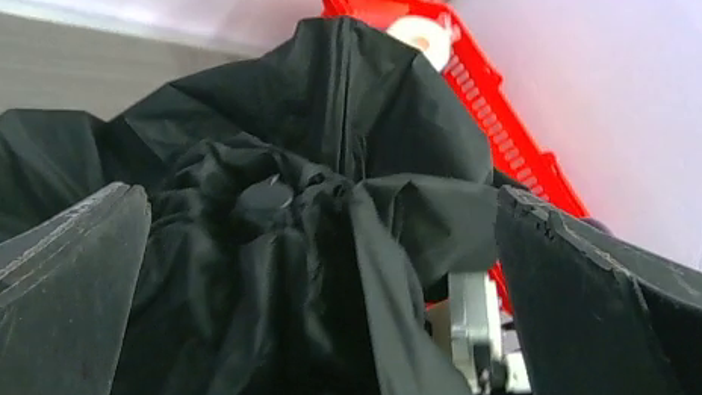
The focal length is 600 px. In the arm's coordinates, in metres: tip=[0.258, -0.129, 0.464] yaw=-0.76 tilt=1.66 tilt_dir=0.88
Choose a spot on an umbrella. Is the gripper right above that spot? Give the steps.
Umbrella: pixel (288, 261)
Going straight down, the gripper lands: below the picture
Offset right in the picture ≈ 0.051 m
Offset up in the picture ≈ 0.050 m
Picture right, in the arm's axes = (cos(yaw), sin(yaw)) = (cos(-0.76), sin(-0.76)) = (0.725, -0.689)
Picture up, in the arm's axes = (-sin(yaw), cos(yaw)) = (0.689, 0.725)
Move = offset right × picture right + offset up × picture up = 0.051 × (0.725, -0.689) + 0.050 × (0.689, 0.725) = (0.071, 0.001) m
Goal = tip + move = (0.258, -0.129) + (0.071, 0.001) = (0.329, -0.128) m
Length of the move = √(0.071² + 0.001²) = 0.071 m
Lined up (within 0.02 m)? 0.071 ≥ 0.02, so no
